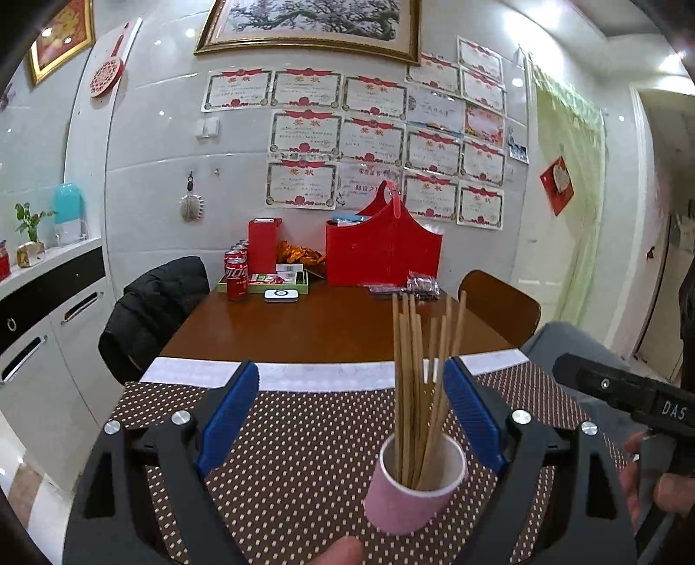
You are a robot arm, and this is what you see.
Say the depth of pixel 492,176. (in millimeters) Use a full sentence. Pixel 492,176 has a depth from the camera of 1066 millimeters.
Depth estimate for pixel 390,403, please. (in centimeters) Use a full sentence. The distance from the camera to pixel 390,403 is 40.2 centimeters.
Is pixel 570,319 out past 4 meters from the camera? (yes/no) No.
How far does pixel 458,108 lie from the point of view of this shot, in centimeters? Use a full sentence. The distance from the camera to pixel 458,108 is 92.5 centimeters.
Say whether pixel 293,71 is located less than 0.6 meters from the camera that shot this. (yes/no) No.
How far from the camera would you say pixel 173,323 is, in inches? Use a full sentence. Relative to the camera, pixel 173,323 sits at a depth of 23.5 inches.
